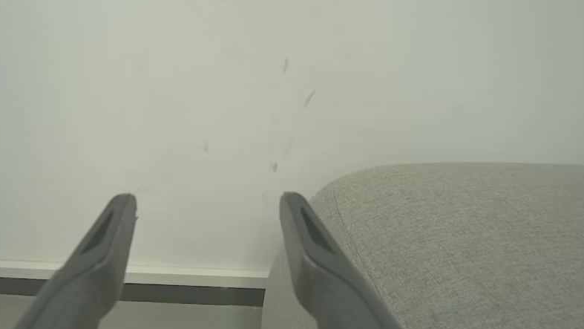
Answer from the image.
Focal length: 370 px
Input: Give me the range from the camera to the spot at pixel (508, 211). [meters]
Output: 0.236 m
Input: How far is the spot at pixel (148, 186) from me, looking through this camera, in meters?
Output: 0.439 m
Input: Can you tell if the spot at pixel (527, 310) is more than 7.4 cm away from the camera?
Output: yes
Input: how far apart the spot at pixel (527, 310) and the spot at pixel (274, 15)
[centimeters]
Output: 32.5 cm
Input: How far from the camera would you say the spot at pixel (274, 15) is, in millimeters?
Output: 384 mm
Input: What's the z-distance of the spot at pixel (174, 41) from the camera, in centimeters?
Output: 37.6 cm
